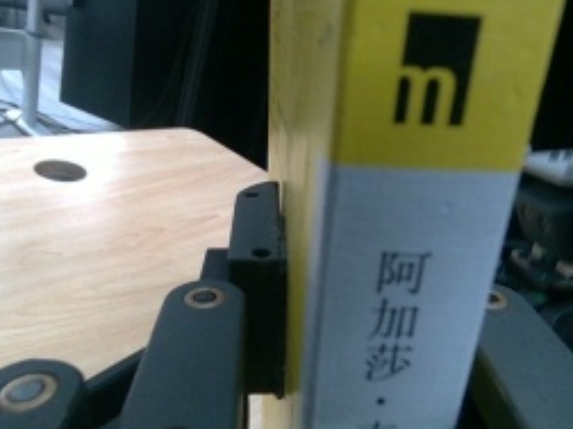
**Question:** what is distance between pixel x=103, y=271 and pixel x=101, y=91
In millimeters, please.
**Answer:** 1772mm

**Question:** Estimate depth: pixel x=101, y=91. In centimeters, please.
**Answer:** 196.2cm

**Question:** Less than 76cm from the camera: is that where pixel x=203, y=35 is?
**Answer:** nope

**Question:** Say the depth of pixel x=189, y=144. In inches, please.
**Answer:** 26.2in

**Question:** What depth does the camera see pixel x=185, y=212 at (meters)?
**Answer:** 0.496m

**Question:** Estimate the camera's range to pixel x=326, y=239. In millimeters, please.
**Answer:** 52mm

